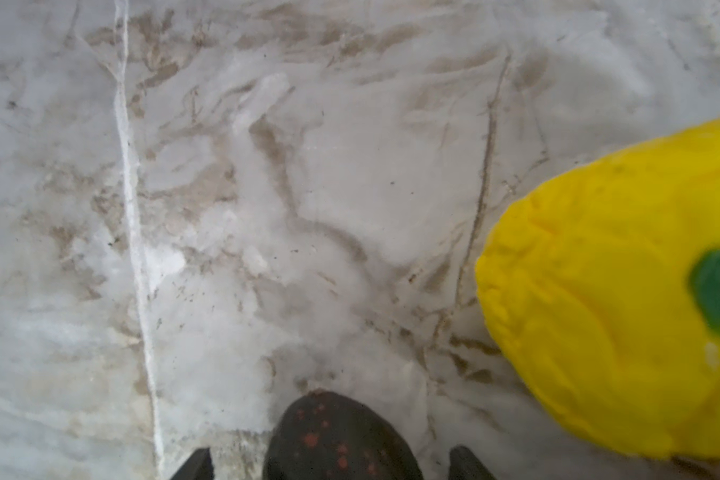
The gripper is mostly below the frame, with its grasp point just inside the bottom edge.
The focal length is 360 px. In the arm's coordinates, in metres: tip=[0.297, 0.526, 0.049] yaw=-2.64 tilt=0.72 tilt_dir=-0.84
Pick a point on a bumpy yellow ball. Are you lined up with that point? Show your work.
Bumpy yellow ball: at (664, 272)
Going straight down, the gripper lands at: (327, 466)
Gap right in the picture ≈ 0.061 m
Gap up in the picture ≈ 0.038 m
Picture right, in the arm's axes = (cos(yaw), sin(yaw)) = (cos(-2.64), sin(-2.64)) = (-0.877, -0.481)
Picture up, in the arm's axes = (-sin(yaw), cos(yaw)) = (0.481, -0.877)
Move = gap right × picture right + gap up × picture up = 0.061 × (-0.877, -0.481) + 0.038 × (0.481, -0.877) = (-0.035, -0.063) m
Target = tip + move = (0.297, 0.526) + (-0.035, -0.063) = (0.262, 0.463) m
Length of the move = √((-0.035)² + (-0.063)²) = 0.072 m
Lined up (within 0.02 m)? 0.072 ≥ 0.02, so no
